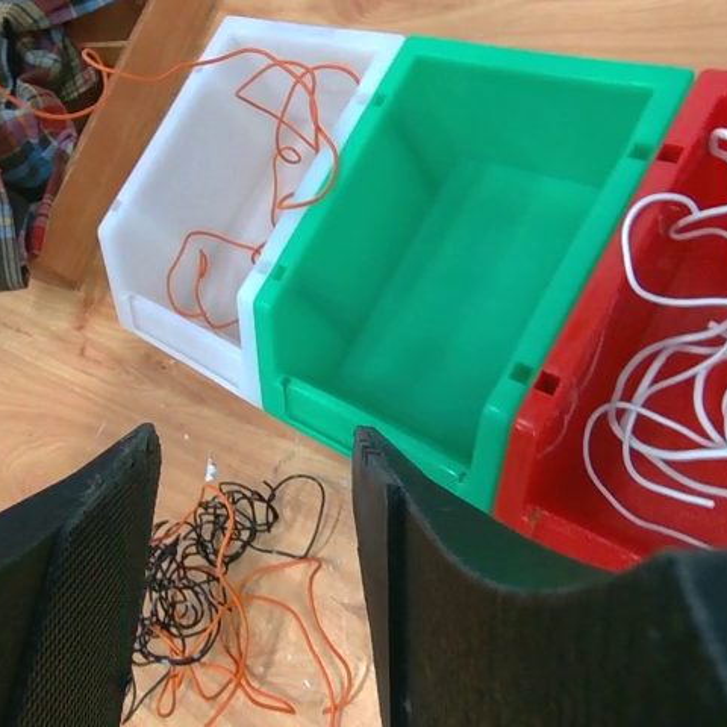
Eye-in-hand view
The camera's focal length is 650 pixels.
In a straight line, how far is the glossy plastic green bin seen at (x=420, y=291) from the fingertips? A rough figure will do. Reply in plain English. Measured from the fingertips, the glossy plastic green bin seen at (x=420, y=291) is 21 cm away.
How far forward must the end effector still travel before its fingertips draw level with the white bin seen at (x=197, y=188)? A rough figure will do. Reply in plain English. The gripper's remaining advance to be level with the white bin seen at (x=197, y=188) is 24 cm.
Is the tool tip left of the white bin seen at (x=197, y=188)? Answer yes or no. no
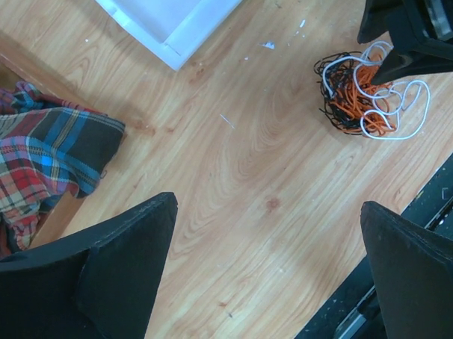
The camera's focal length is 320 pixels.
In a straight line, how far is the plaid cloth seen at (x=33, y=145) from the fingertips? A rough figure will do. Reply in plain English. Measured from the fingertips, the plaid cloth is 21 cm away.
